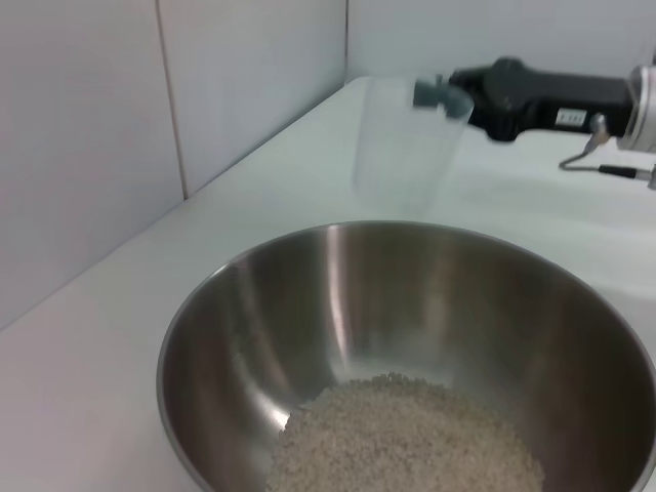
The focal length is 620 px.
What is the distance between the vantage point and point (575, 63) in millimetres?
769

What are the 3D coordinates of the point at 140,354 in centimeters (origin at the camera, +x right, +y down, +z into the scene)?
(-11.8, 6.9, 41.2)

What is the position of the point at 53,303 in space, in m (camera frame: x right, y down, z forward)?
(-0.194, 0.040, 0.457)

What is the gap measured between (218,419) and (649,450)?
19.7cm

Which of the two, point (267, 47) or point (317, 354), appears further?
point (267, 47)

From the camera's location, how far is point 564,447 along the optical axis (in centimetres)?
31.5

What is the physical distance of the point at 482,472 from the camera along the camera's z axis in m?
0.33

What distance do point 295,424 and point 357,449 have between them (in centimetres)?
3.8

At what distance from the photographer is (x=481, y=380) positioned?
0.36 meters

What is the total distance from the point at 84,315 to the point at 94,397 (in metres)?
0.08

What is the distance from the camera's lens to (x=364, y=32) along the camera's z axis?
83.2 centimetres

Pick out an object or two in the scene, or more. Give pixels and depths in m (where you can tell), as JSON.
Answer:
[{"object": "grey tiled wall", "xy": [155, 123], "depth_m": 0.517}, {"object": "rice", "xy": [410, 436], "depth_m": 0.349}, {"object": "clear grain cup", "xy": [402, 149]}]

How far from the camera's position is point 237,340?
0.34 m

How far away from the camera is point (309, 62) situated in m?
0.74

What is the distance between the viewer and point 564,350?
32.6 centimetres

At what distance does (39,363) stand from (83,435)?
2.93 inches

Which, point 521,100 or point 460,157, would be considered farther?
point 460,157

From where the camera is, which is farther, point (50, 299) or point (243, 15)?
point (243, 15)
